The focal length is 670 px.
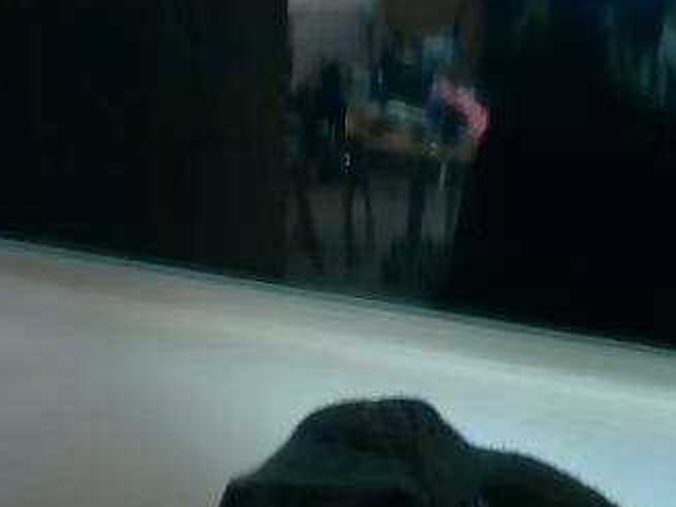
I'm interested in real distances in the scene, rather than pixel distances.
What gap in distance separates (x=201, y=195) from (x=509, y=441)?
285mm

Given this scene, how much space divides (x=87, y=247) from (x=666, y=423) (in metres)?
0.45

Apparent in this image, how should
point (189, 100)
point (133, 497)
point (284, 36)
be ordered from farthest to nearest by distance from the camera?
point (133, 497) > point (189, 100) > point (284, 36)

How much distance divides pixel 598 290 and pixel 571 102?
0.13 metres

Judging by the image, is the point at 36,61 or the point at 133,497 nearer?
the point at 36,61

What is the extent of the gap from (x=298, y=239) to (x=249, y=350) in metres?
0.09

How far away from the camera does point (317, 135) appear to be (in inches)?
18.80

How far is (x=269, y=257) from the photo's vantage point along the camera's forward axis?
0.52 meters

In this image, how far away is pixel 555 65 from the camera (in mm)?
409

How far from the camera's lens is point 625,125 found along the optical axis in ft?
1.33

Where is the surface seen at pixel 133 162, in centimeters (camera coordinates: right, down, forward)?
(-14.8, -6.7, 53.1)

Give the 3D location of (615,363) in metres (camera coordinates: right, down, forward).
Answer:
(0.186, 0.074, 0.428)

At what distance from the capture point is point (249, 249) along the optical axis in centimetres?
52.5

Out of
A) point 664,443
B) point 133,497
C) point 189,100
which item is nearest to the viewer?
point 664,443

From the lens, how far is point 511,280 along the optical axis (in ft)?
1.52

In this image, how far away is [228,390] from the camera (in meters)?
0.49

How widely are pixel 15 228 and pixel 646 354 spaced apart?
0.50 m

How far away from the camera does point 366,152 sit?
47.0cm

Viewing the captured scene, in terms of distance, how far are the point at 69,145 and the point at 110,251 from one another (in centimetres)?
8.5

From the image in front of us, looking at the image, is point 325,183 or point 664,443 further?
point 325,183

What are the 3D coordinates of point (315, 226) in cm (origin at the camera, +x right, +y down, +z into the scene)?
(-1.4, -1.9, 50.1)

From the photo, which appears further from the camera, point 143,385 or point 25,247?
point 25,247

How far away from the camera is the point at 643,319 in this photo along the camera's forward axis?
0.44 m
